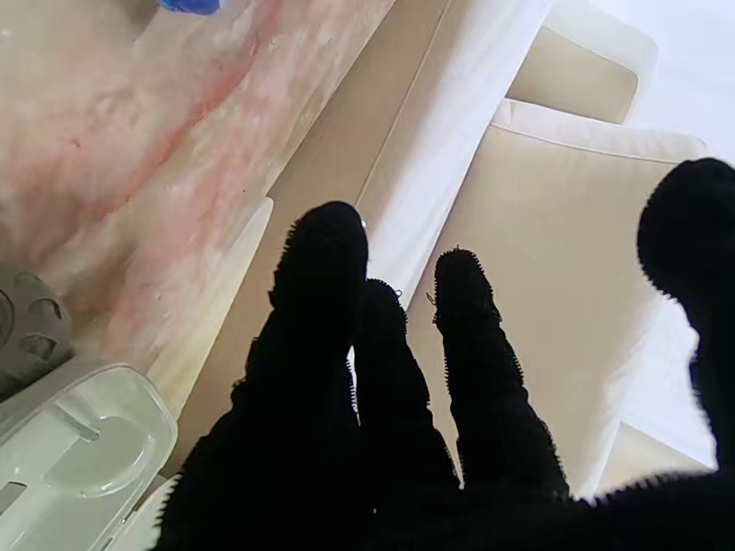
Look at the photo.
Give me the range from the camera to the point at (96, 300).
Roughly 259 millimetres from the viewpoint.
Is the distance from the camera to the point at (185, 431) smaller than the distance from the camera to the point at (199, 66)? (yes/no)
No.
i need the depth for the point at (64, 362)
Maybe 162 millimetres.
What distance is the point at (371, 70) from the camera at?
Its depth is about 387 millimetres.
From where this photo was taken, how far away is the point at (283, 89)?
Roughly 318 millimetres.
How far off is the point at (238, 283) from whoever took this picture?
I'd estimate 358 millimetres.
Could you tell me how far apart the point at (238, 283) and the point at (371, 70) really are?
228 millimetres or so.
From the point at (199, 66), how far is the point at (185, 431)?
Roughly 256 millimetres.
